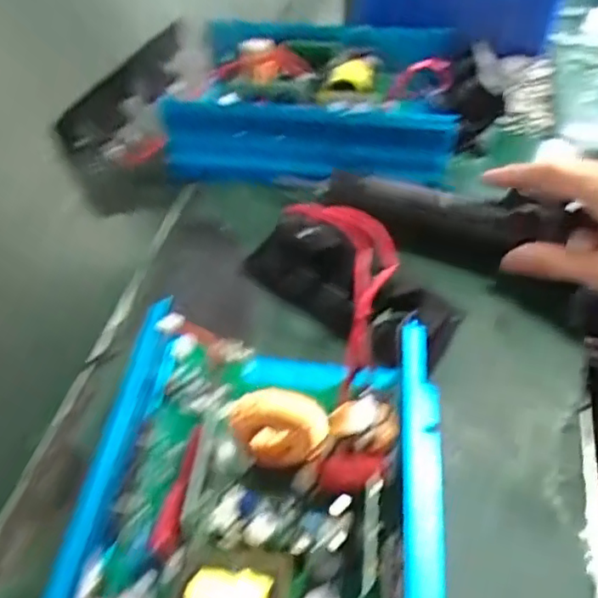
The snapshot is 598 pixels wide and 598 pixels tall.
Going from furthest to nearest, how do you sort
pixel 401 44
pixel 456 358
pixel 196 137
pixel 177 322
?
pixel 401 44 > pixel 196 137 > pixel 456 358 > pixel 177 322

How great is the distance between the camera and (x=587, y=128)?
0.493m

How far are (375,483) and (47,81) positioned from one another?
93.2cm

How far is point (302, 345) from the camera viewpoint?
13.87 inches

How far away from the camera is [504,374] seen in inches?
13.23

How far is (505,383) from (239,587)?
189mm

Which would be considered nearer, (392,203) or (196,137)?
(392,203)

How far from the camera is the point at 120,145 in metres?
0.463

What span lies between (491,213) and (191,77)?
0.854ft

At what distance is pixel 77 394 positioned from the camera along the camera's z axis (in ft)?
1.090

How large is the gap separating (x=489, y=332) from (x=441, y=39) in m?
0.267

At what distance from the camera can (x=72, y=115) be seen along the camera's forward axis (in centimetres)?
47.0

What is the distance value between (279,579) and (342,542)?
0.113 ft

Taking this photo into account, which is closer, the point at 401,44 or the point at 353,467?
the point at 353,467

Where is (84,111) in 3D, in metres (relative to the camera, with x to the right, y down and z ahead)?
(-0.173, -0.151, 0.472)

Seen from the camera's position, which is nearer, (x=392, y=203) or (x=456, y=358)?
(x=456, y=358)

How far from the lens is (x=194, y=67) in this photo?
476mm

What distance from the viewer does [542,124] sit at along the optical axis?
496mm

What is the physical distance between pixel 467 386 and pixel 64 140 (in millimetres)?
359

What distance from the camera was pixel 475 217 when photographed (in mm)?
391

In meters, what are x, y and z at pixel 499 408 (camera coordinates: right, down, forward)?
(0.112, 0.061, 0.326)

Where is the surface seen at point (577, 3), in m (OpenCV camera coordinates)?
(0.286, -0.303, 0.600)

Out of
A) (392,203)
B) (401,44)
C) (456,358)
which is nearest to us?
(456,358)
